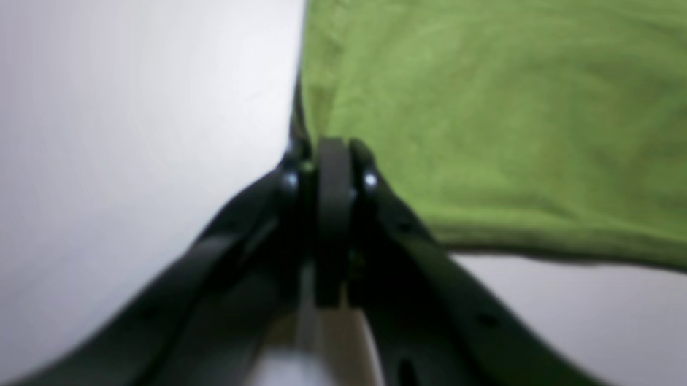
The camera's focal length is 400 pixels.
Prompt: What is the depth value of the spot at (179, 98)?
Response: 13.3 cm

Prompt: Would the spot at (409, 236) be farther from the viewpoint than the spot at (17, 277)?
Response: No

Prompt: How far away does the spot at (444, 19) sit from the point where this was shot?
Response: 17.4 cm

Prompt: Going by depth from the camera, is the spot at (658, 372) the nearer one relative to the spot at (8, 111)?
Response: No

